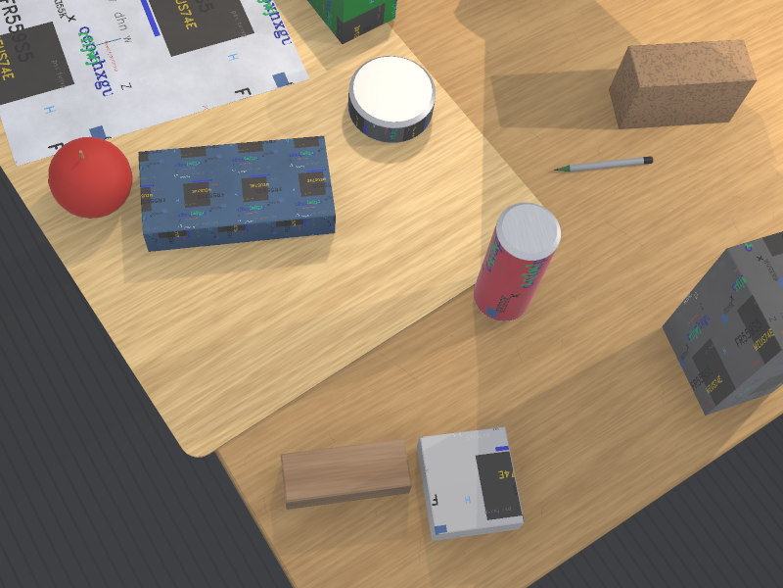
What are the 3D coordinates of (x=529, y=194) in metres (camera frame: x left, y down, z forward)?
(-0.135, -0.097, 0.979)

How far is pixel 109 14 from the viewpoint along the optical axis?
103.2 cm

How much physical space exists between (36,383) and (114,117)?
2.764 ft

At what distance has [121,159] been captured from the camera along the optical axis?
0.902 m

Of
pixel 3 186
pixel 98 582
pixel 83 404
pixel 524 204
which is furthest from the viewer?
pixel 3 186

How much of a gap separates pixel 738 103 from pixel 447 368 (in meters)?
0.407

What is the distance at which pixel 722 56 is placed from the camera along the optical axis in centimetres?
97.8

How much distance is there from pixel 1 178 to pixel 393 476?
1.296 metres

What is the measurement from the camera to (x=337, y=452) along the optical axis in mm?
832

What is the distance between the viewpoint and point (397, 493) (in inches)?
33.26

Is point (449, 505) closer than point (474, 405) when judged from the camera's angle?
Yes

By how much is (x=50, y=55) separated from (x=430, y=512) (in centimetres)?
58.8

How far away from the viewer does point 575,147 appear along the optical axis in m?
1.009

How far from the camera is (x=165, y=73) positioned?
1.006 m

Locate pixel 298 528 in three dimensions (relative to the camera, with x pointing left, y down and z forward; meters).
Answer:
(0.078, 0.195, 0.833)

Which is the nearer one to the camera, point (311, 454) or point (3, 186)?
point (311, 454)

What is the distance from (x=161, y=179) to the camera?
91.5 centimetres
